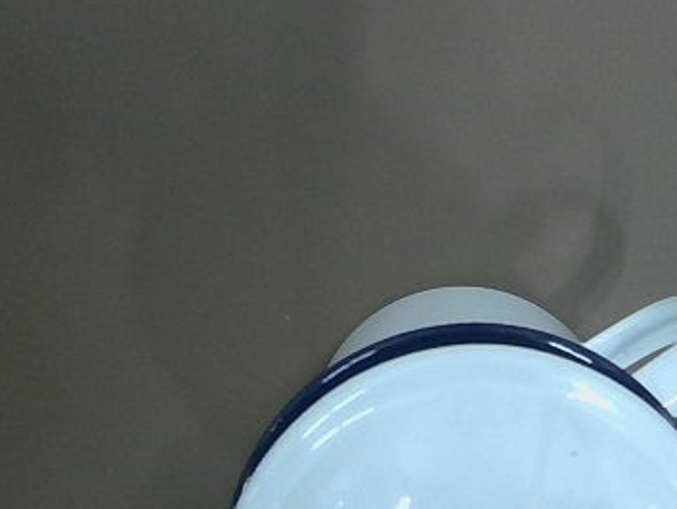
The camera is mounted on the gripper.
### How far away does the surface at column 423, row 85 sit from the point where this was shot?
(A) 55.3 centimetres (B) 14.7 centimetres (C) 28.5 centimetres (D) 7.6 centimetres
C

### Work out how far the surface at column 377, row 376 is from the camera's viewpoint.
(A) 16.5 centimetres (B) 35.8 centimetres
A

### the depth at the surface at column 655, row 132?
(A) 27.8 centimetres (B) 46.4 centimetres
A

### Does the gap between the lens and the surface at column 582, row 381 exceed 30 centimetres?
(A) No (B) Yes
A

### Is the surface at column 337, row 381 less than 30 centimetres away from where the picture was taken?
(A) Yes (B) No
A

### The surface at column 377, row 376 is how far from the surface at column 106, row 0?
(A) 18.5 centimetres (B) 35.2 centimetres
A

